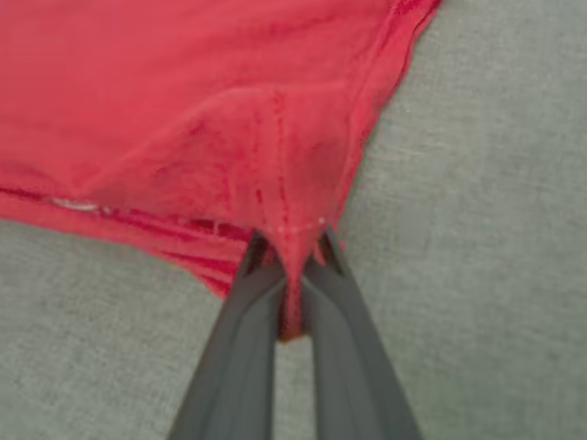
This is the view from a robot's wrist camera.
Question: How far does the camera sit from the point at [30, 209]?
(A) 34.0 cm
(B) 17.1 cm
Answer: (B)

Question: Say how far the point at [500, 244] is from the point at [61, 276].
(A) 8.8 cm
(B) 16.3 cm
(C) 29.9 cm
Answer: (B)

Question: Which has more distance from the camera: the point at [61, 276] or the point at [487, 42]?
(A) the point at [487, 42]
(B) the point at [61, 276]
Answer: (A)

Question: Less than 10 cm from the camera: is that where the point at [23, 205] is?
(A) Yes
(B) No
Answer: (B)

Question: what is distance of the point at [486, 250] to the camera
(A) 61.0 cm
(B) 38.4 cm
(C) 15.2 cm
(D) 24.1 cm
Answer: (C)

Question: What's the depth to the point at [540, 63]?
(A) 105.6 cm
(B) 59.2 cm
(C) 33.2 cm
(D) 18.6 cm
Answer: (D)

Question: How far is the point at [500, 244] from where the picture was taken?
(A) 15.3 cm
(B) 33.4 cm
Answer: (A)

Question: Give an estimate of the distance between the point at [487, 42] and the point at [486, 250].
(A) 21.4 cm
(B) 10.6 cm
Answer: (B)

